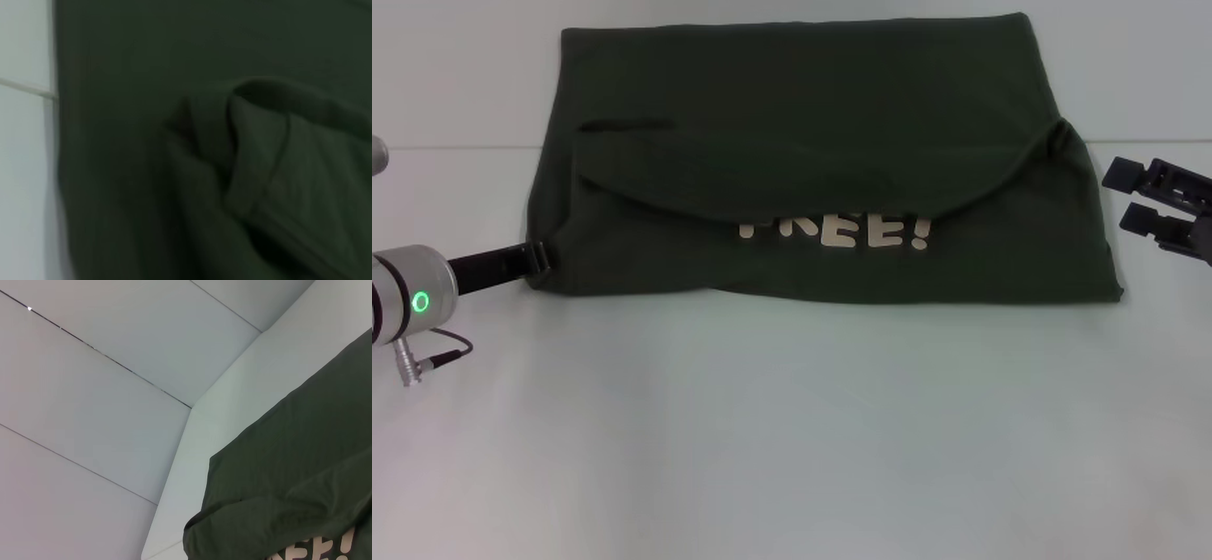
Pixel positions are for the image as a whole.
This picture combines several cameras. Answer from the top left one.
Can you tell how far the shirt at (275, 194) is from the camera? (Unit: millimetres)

It's 285 millimetres away.

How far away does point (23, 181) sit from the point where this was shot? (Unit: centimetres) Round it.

About 26 centimetres from the camera.

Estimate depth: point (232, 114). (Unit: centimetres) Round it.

I'd estimate 30 centimetres.

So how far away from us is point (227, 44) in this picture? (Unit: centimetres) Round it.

Roughly 39 centimetres.

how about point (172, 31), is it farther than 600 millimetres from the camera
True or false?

False.

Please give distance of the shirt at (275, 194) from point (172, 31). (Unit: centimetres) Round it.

That's roughly 12 centimetres.

